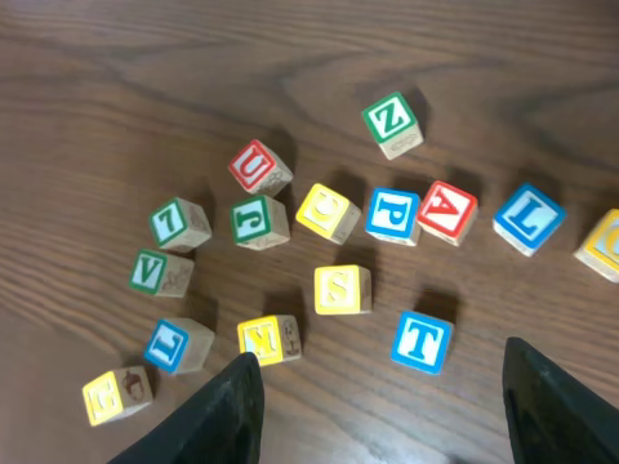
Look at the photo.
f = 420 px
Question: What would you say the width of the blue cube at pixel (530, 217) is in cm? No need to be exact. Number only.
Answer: 3

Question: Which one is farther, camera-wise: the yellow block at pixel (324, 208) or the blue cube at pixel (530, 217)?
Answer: yellow block

